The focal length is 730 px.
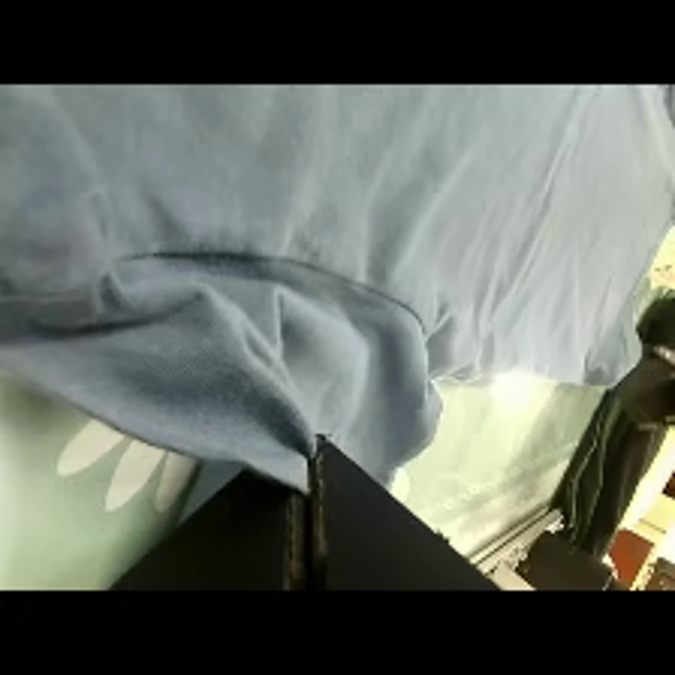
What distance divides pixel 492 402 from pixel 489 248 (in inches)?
5.55

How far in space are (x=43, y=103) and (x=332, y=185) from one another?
0.10 metres

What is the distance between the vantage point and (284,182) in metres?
0.20

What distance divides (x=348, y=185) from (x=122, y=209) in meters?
0.09

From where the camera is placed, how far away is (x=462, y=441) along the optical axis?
1.398 feet

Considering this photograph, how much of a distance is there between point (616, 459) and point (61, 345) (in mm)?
733

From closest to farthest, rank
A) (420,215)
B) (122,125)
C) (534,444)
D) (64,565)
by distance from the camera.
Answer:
(122,125) < (64,565) < (420,215) < (534,444)

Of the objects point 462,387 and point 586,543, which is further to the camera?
point 586,543

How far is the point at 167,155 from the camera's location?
0.16 meters

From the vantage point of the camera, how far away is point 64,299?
5.95 inches

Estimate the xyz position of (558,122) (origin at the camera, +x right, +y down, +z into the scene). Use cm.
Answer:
(11.2, -10.4, 33.1)

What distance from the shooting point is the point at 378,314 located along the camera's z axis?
0.25m

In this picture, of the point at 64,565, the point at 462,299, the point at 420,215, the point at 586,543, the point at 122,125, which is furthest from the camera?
the point at 586,543

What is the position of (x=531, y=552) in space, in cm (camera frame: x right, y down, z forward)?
(21.6, 20.2, 71.7)

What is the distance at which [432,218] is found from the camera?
272 mm

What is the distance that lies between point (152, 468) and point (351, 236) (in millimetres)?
95

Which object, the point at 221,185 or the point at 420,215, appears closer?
the point at 221,185

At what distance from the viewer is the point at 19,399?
15.5cm

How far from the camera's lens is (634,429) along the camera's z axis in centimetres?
76.2

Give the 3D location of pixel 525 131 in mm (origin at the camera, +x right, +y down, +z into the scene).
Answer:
(90, -93, 309)

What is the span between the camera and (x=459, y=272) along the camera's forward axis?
31.2 centimetres

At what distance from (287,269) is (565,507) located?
0.67 m

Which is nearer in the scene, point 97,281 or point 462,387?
point 97,281
